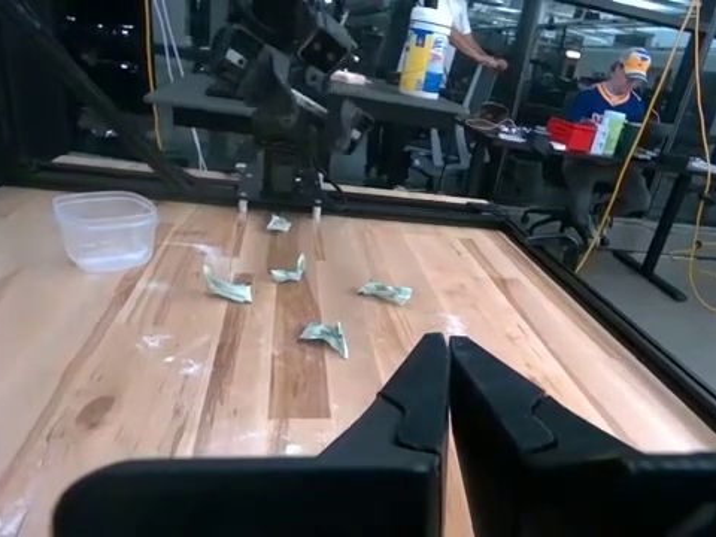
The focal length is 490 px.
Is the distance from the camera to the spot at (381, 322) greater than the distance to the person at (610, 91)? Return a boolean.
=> false
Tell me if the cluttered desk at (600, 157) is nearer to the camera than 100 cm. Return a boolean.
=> false
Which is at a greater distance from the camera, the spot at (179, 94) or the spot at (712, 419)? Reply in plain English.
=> Measured from the camera, the farther of the spot at (179, 94) and the spot at (712, 419) is the spot at (179, 94).
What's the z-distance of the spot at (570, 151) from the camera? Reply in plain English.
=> Measured from the camera, the spot at (570, 151) is 227.2 cm away.
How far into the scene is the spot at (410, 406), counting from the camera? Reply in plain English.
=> The estimated depth of the spot at (410, 406) from the camera is 7.0 cm.
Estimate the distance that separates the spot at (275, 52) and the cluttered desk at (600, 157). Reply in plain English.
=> The straight-line distance between the spot at (275, 52) and the cluttered desk at (600, 157) is 222.7 cm.
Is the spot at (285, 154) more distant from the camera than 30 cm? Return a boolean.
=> true
